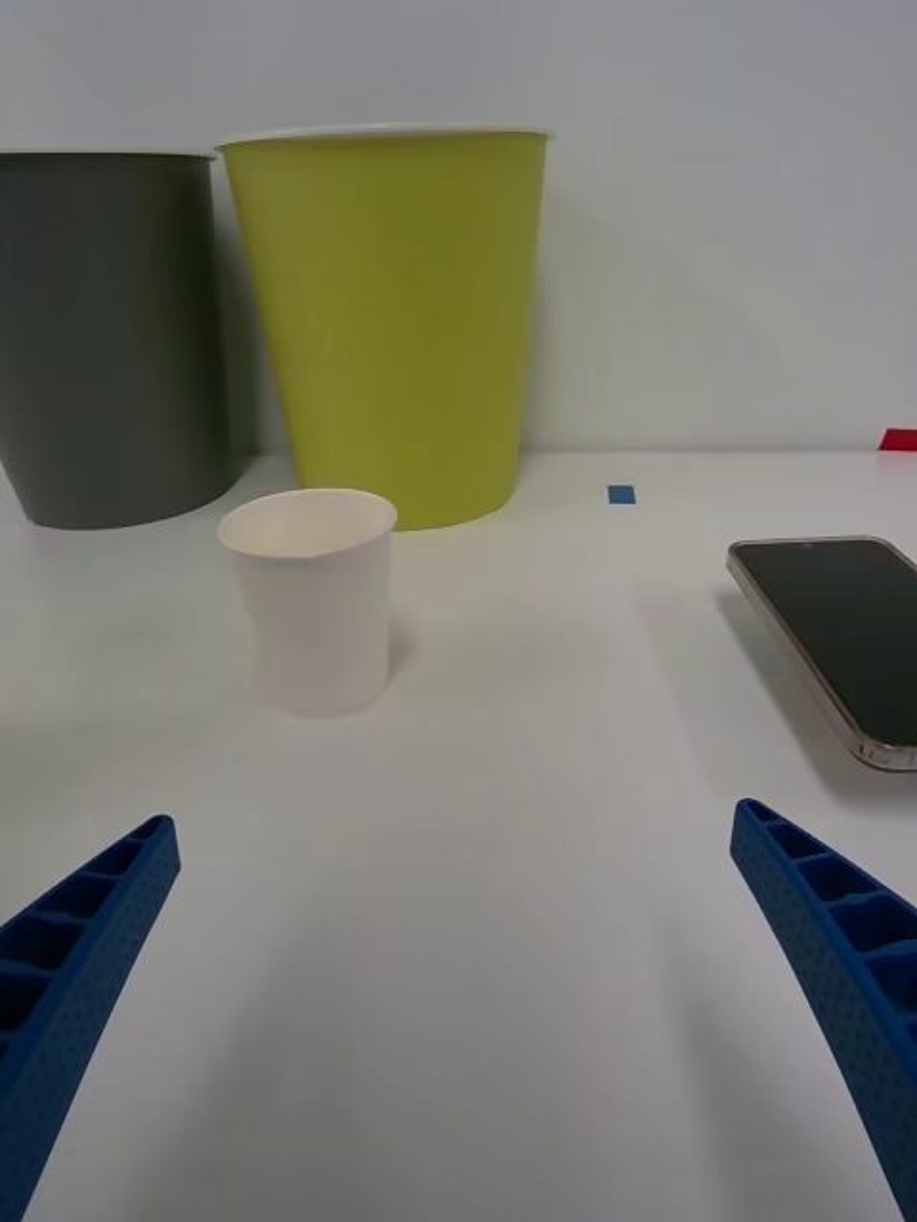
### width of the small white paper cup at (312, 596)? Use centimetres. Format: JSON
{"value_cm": 6.0}

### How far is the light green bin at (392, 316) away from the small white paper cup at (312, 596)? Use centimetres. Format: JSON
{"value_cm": 22.0}

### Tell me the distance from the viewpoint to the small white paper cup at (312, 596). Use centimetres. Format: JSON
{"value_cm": 28.6}

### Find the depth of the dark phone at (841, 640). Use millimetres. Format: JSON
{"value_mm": 295}

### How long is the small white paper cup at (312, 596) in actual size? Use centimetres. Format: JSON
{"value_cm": 10.0}

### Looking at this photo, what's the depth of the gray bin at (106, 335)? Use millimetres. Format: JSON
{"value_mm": 461}

